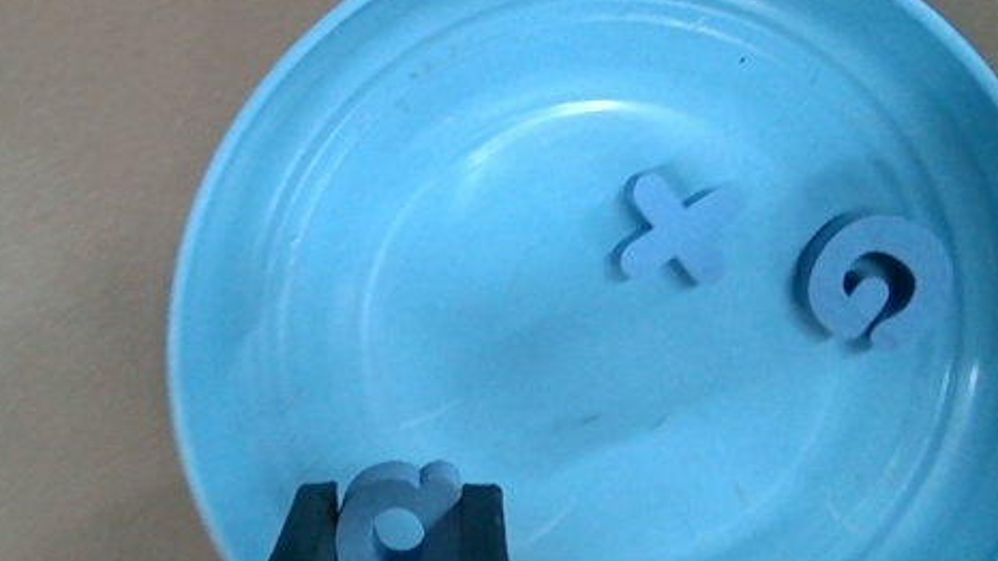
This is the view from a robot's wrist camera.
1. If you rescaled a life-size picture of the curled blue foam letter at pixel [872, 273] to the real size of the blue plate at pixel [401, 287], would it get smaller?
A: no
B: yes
A: no
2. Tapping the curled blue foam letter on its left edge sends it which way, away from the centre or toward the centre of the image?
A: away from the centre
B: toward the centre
A: away from the centre
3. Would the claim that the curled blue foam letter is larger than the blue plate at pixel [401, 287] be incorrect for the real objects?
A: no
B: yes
B: yes
